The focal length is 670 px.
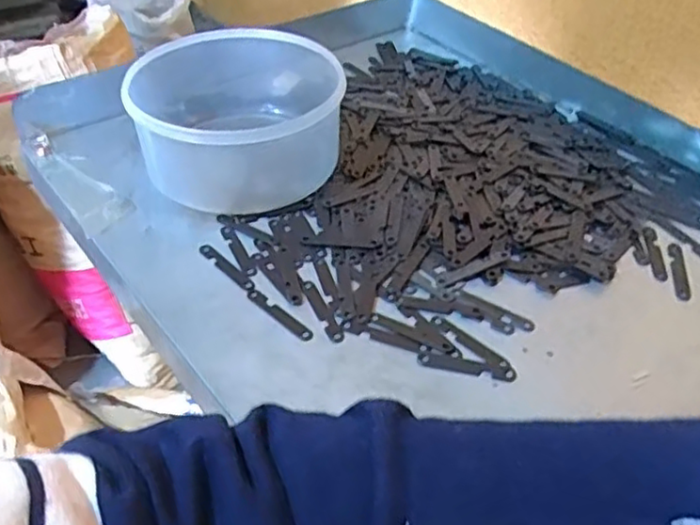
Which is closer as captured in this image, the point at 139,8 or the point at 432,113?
the point at 432,113

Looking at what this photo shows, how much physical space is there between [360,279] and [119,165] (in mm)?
217

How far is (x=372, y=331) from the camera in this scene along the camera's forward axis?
38.0cm

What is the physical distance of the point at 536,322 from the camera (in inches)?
15.31

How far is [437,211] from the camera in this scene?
1.492 feet

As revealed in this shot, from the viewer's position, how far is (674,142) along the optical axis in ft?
1.70

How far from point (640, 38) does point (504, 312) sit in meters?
1.06

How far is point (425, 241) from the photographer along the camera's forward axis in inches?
17.08

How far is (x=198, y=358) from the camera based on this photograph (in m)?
0.36

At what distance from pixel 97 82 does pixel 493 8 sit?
3.719ft

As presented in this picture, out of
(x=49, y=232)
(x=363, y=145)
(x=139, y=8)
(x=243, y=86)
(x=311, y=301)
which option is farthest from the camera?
(x=139, y=8)

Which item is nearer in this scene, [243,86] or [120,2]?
[243,86]

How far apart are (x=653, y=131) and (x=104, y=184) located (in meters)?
0.42

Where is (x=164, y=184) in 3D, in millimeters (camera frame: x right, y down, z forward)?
(-129, -54, 466)

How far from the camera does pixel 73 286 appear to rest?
1.33 metres

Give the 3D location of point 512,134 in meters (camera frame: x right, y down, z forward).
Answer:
(0.127, -0.101, 0.529)

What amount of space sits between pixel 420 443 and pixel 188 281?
21.7cm

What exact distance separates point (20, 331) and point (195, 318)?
49.02 inches

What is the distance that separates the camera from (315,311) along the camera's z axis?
0.39 metres

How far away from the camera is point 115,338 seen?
1.38m

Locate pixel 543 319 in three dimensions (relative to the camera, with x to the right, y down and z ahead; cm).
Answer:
(11.2, 3.3, 39.1)

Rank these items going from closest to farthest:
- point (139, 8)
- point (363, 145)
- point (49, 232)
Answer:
point (363, 145) < point (49, 232) < point (139, 8)
